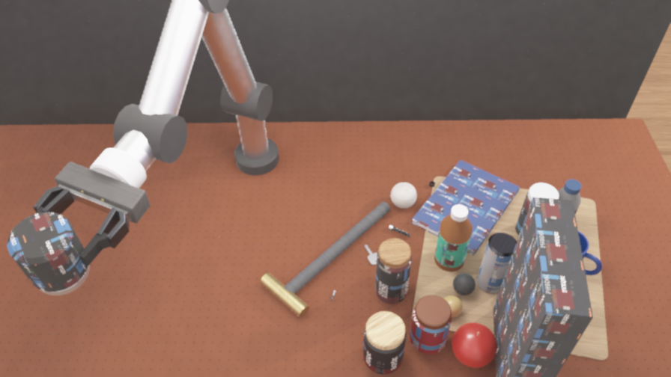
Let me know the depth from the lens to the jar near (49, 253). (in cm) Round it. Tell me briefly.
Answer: Around 73 centimeters.
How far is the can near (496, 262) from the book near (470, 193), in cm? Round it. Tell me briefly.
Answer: Just about 27 centimeters.
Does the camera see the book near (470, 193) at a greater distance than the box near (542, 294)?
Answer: Yes
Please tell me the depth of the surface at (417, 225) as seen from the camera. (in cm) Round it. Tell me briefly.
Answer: Close to 124 centimeters.
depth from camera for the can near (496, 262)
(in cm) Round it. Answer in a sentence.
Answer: The depth is 104 centimeters.
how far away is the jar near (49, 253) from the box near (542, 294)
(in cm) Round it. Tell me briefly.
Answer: About 64 centimeters.
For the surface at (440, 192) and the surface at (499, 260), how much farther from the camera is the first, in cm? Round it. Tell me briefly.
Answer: Just about 25 centimeters.
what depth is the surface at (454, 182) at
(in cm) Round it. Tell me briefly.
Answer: About 130 centimeters.
